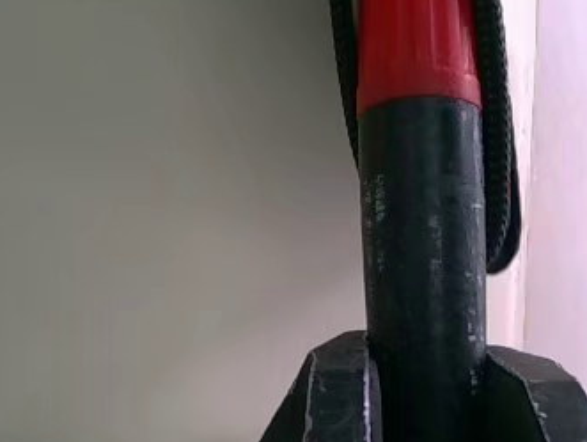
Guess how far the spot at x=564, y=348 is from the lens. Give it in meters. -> around 0.225 meters
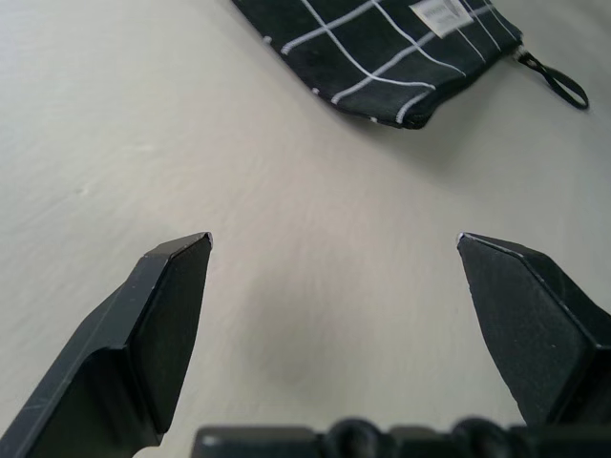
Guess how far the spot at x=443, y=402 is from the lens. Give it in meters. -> around 0.139 meters
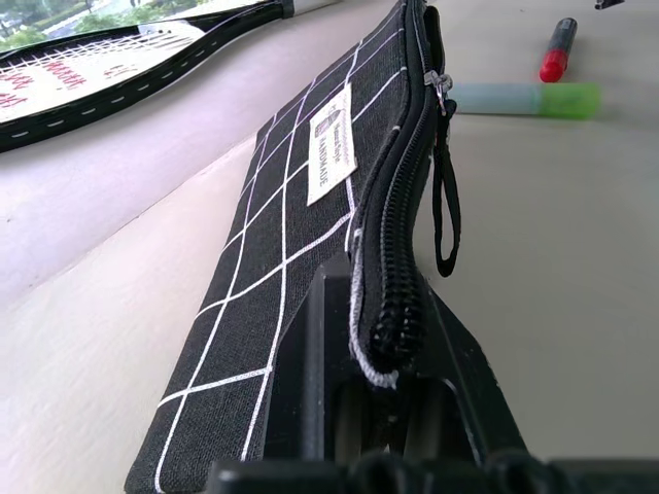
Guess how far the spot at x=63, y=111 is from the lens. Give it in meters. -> around 0.281 meters
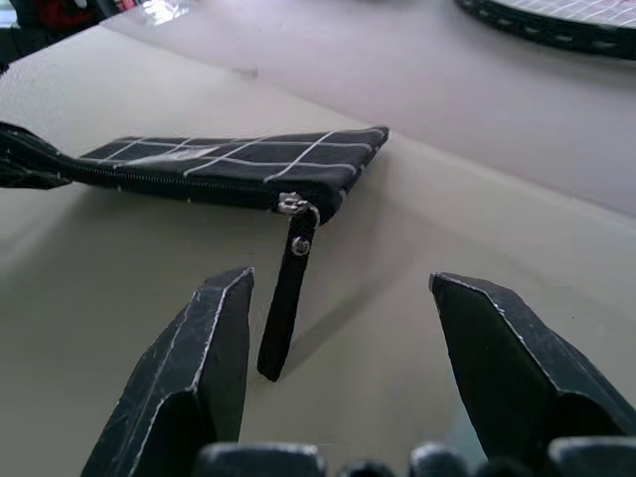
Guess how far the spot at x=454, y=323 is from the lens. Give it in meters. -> around 0.090 meters
